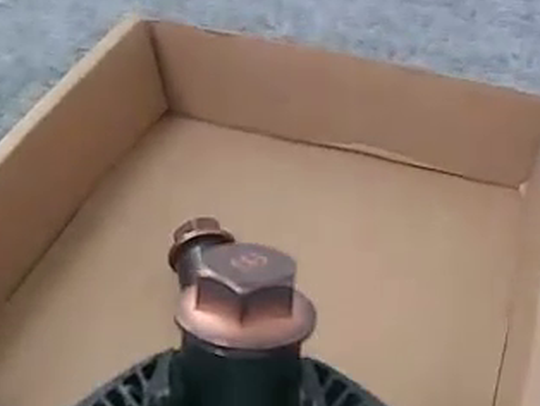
Is the gap between the camera and the spot at x=506, y=346 smaller than 45 centimetres?
[A] Yes
[B] No
Answer:
[A] Yes
Is the gap between the camera and the spot at x=245, y=162 smaller than 11 centimetres?
[A] Yes
[B] No
Answer:
[B] No
Is the gap between the camera and the spot at x=508, y=164 smaller than 11 centimetres?
[A] Yes
[B] No
Answer:
[B] No
Is the gap between the camera and the spot at x=463, y=61 smaller than 20 centimetres?
[A] No
[B] Yes
Answer:
[A] No
